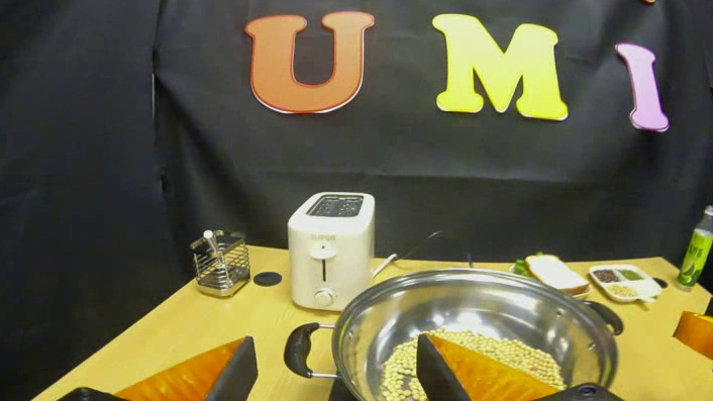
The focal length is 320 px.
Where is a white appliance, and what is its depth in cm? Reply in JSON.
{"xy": [330, 225], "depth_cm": 43.2}
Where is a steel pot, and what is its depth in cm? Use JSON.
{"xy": [496, 303], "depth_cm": 34.6}
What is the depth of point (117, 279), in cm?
61.5
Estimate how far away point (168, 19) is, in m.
0.660
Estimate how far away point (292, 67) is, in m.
0.683
